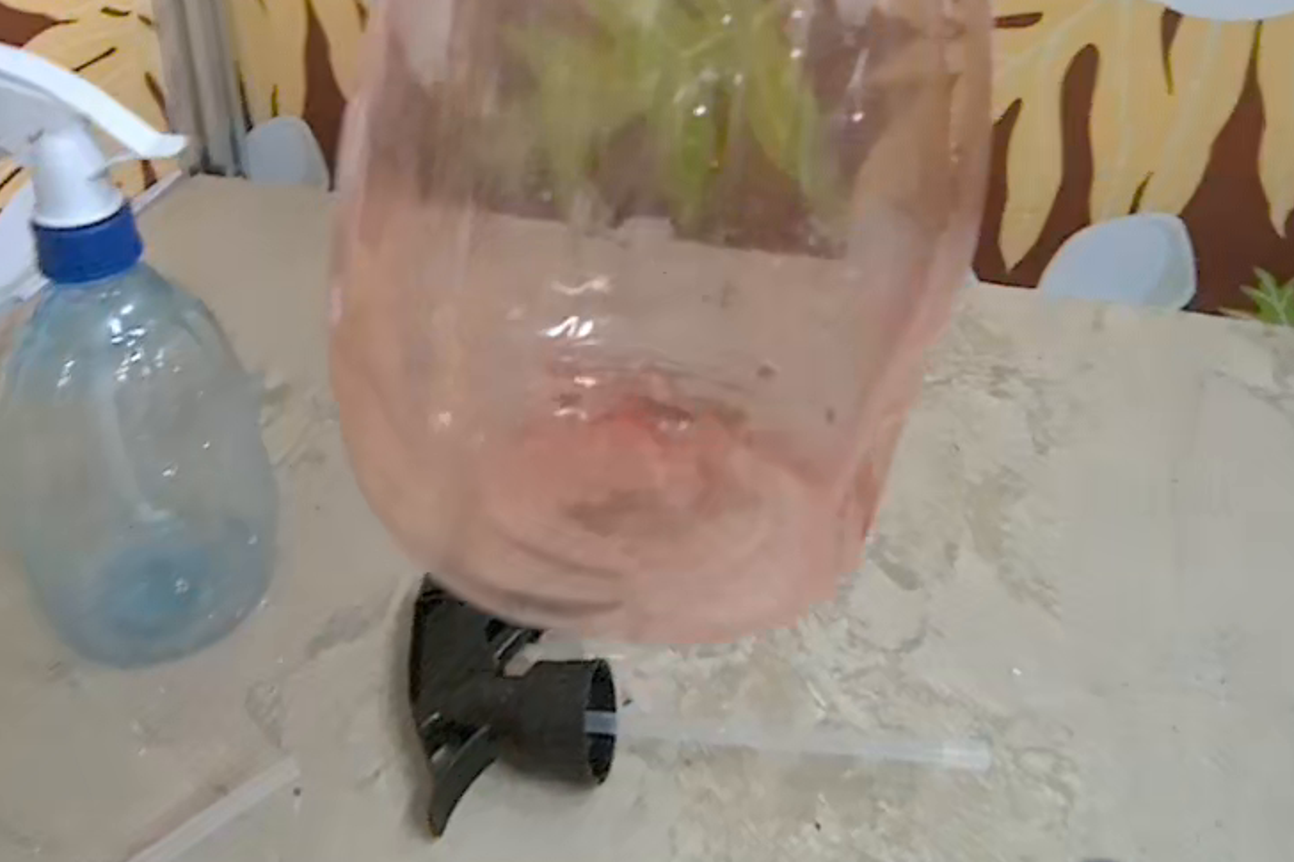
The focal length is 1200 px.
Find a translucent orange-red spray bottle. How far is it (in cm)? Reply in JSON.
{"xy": [658, 93], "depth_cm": 13.2}
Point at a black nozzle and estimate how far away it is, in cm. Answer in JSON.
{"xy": [505, 724], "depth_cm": 34.7}
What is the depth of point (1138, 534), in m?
0.426
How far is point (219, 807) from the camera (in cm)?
34.8
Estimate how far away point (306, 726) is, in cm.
37.2
